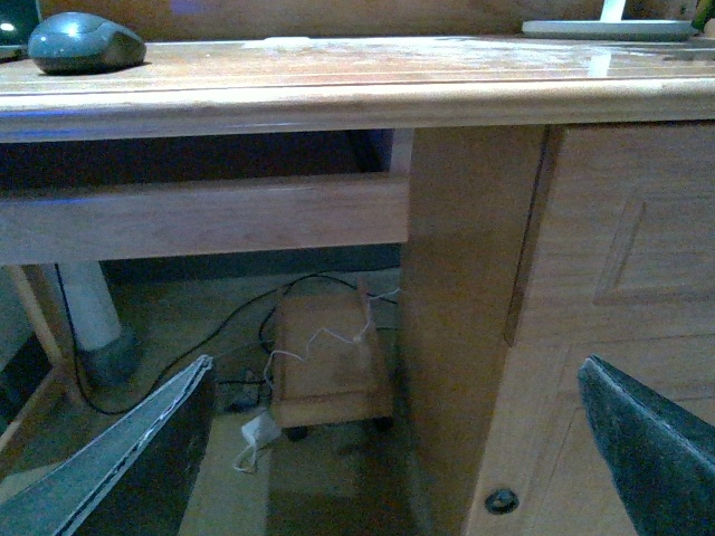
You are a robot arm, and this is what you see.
Query: How far away from the viewer does the mouse @ [86, 44] sit?
A) 7.4 cm B) 15.5 cm C) 32.5 cm D) 68.1 cm
Result: C
Query: How far away from the viewer does the cabinet door @ [603, 335] sit?
A) 64.0 cm B) 17.0 cm C) 41.1 cm D) 26.5 cm
Result: C
Query: How far away from the viewer does the surface at [570, 166] sit?
A) 54.6 cm B) 31.9 cm
Result: B
Query: How far away from the viewer does the surface at [141, 516] sit?
A) 10.8 cm B) 4.9 cm C) 7.3 cm
Result: C
